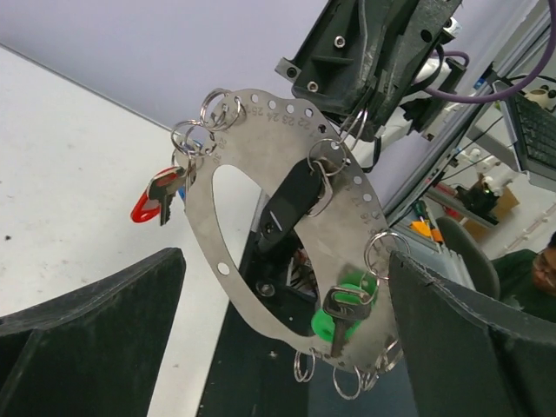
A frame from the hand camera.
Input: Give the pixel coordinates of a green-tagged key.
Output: (338,314)
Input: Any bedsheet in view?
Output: No
